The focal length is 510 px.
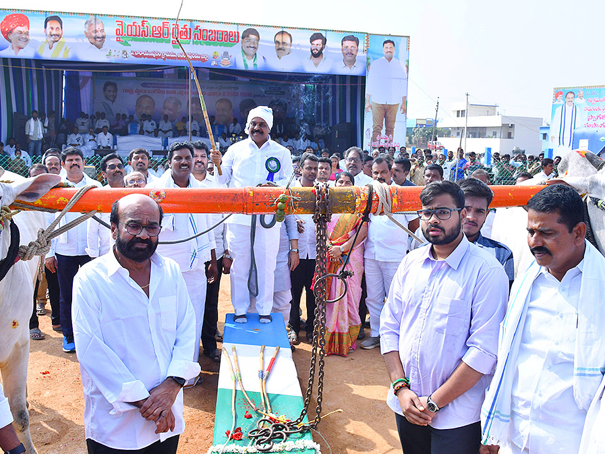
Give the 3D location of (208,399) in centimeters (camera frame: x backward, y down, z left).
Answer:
(-475, 160, 88)

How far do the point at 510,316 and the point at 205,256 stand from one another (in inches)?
133

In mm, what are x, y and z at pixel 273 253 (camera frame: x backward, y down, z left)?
(-5597, 295, 319)

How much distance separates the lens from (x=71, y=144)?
792 inches

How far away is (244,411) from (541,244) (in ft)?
8.25

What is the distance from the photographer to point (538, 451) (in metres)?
2.24

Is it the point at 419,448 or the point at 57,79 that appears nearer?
the point at 419,448

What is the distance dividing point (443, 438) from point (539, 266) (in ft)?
3.24

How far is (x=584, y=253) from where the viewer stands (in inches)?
91.2

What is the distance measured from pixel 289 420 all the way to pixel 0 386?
78.7 inches

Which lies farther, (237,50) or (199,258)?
(237,50)

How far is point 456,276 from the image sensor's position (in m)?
2.62

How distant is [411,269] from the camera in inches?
111

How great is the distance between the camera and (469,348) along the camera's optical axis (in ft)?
8.50

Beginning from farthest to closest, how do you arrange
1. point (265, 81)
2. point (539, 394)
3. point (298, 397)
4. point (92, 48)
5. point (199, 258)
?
point (265, 81) > point (92, 48) > point (199, 258) > point (298, 397) > point (539, 394)

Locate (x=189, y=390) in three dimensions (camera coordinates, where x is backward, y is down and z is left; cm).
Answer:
(-493, 158, 109)

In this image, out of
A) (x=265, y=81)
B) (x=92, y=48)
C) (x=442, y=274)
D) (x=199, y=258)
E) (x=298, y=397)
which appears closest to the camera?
(x=442, y=274)

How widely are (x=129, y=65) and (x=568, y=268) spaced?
21.7 m

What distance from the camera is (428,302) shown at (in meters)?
2.65

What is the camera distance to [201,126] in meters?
23.8

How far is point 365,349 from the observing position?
242 inches

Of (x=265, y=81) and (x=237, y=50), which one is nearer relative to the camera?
(x=237, y=50)

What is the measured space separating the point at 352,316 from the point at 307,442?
2.53 metres
